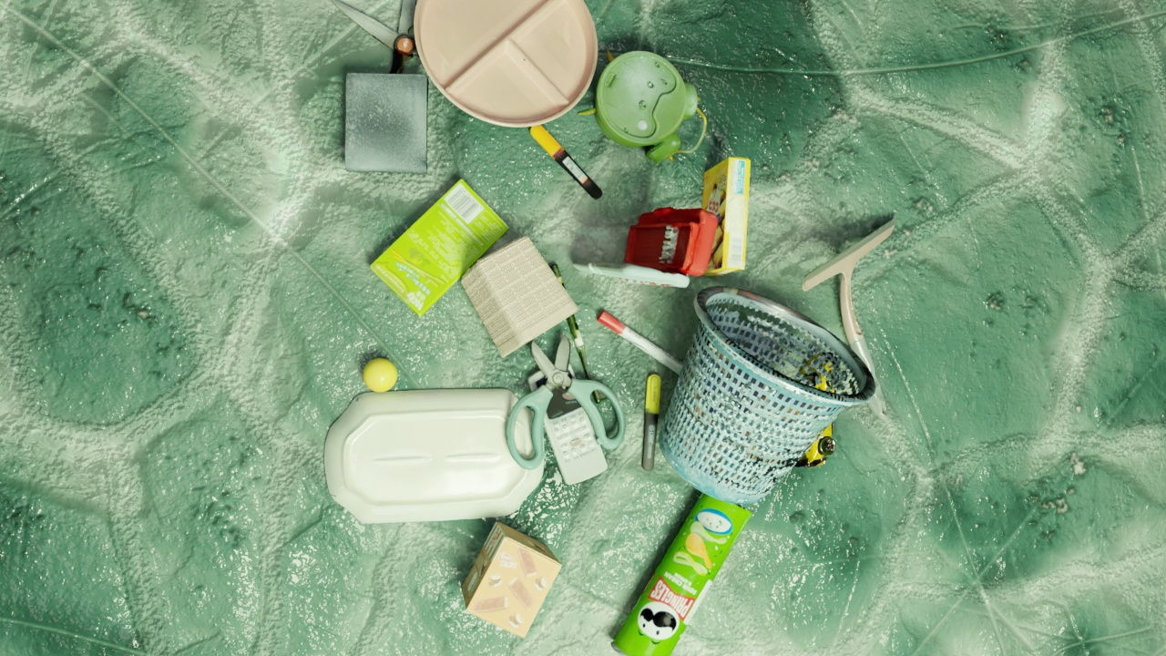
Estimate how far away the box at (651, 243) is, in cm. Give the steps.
Edges: (574, 264), (697, 275)
True span ≈ 14.5 cm
Apparent span = √((697 − 574)² + (275 − 264)²) = 123 px
Focal length ≈ 840 px
Depth = focal length × true span / apparent span = 840 × 14.5 / 123 = 99.0 cm
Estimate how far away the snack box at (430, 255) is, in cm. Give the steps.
Edges: (393, 292), (485, 202)
True span ≈ 15.6 cm
Apparent span = √((485 − 393)² + (292 − 202)²) = 129 px
Depth = focal length × true span / apparent span = 840 × 15.6 / 129 = 101.6 cm
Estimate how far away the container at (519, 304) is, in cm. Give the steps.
Edges: (492, 252), (542, 334)
True span ≈ 11.4 cm
Apparent span = √((542 − 492)² + (334 − 252)²) = 96 px
Depth = focal length × true span / apparent span = 840 × 11.4 / 96 = 99.8 cm
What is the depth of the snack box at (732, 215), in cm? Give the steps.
Edges: (727, 158), (721, 275)
True span ≈ 14.9 cm
Apparent span = √((727 − 721)² + (275 − 158)²) = 117 px
Depth = focal length × true span / apparent span = 840 × 14.9 / 117 = 107.0 cm
